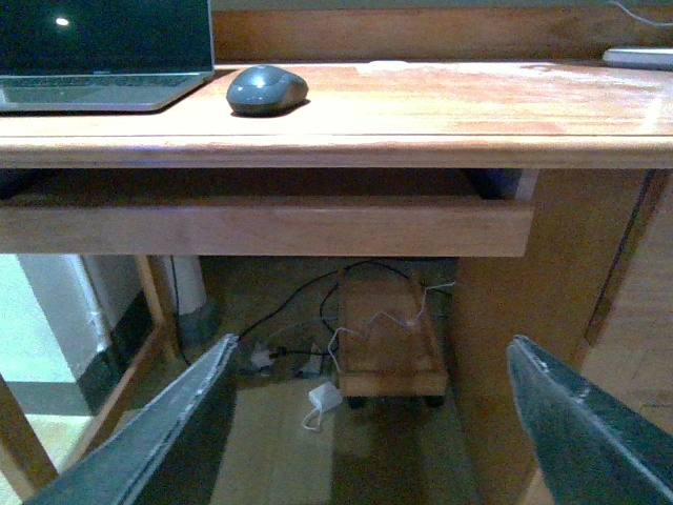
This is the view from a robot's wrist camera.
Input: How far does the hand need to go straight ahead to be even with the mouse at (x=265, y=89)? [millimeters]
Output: 315 mm
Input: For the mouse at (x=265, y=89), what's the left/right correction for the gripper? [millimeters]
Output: 72 mm left
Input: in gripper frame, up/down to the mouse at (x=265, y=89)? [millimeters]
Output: 13 mm up
